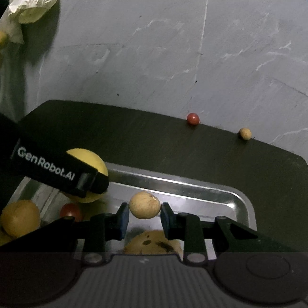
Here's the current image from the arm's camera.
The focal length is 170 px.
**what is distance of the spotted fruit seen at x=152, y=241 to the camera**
129 mm.

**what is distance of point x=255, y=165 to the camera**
277 mm.

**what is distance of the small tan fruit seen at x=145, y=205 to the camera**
134 mm.

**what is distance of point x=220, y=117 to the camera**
341 mm.

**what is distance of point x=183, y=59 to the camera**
286 mm.

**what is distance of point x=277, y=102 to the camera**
281 mm.

